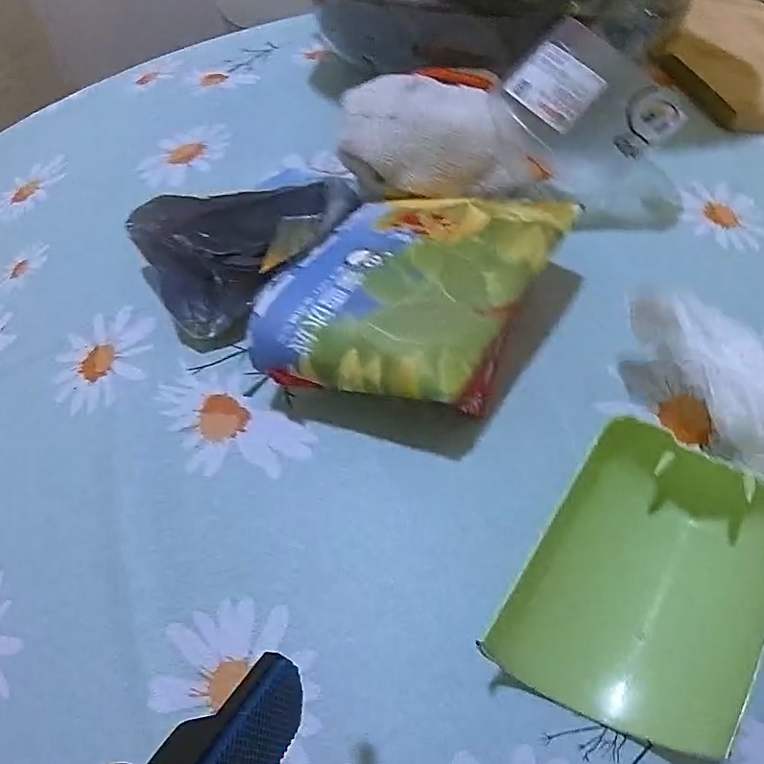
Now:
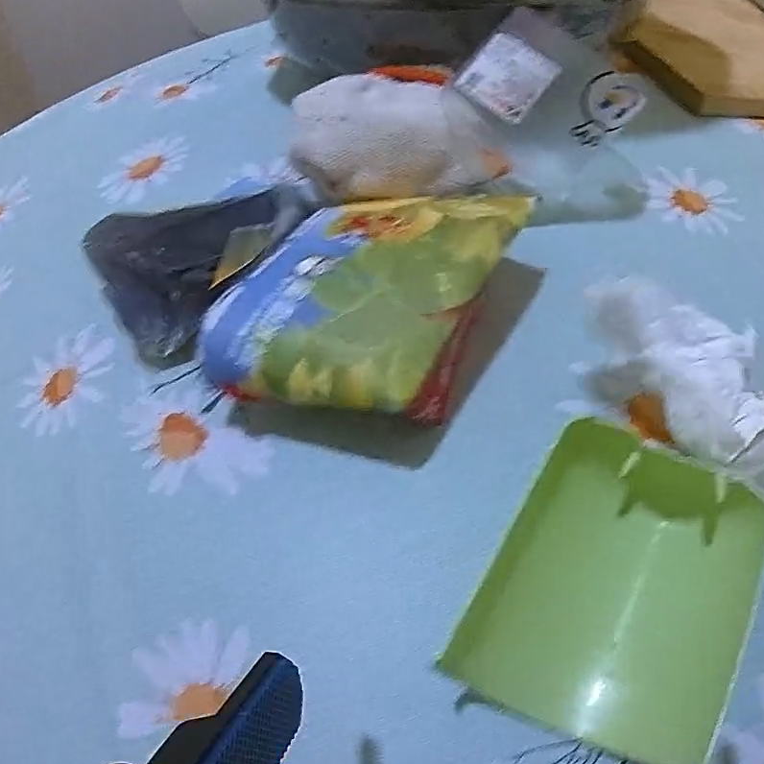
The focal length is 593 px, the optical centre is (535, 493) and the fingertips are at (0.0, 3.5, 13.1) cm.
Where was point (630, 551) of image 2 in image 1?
[659, 547]
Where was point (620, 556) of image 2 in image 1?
[649, 551]
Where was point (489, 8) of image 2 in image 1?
[534, 16]
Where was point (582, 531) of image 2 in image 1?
[615, 525]
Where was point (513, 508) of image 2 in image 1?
[555, 499]
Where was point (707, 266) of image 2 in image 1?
[736, 278]
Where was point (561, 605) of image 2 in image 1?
[595, 594]
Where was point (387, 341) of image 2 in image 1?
[436, 335]
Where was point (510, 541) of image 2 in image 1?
[551, 532]
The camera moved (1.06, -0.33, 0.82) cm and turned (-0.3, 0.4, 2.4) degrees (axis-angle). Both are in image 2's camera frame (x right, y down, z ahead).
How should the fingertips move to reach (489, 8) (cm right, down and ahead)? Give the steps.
Same point in image 1: (534, 16)
Lens distortion: too large to triangulate
Depth by eye: about 20.3 cm
Right of the camera: about -2.1 cm
Down from the camera: about -22.3 cm
From the fingertips = (right, down, depth) - fingertips = (-2.1, -22.3, 20.3) - (0.0, 3.5, 13.1) = (-2.1, -25.8, 7.2) cm
Between the fingers? no
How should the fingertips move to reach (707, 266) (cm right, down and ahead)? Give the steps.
Same point in image 1: (736, 278)
Lens distortion: too large to triangulate
Depth by eye: about 24.5 cm
Right of the camera: about 7.8 cm
Down from the camera: about -10.2 cm
From the fingertips = (right, down, depth) - fingertips = (7.8, -10.2, 24.5) - (0.0, 3.5, 13.1) = (7.8, -13.7, 11.4) cm
Between the fingers? no
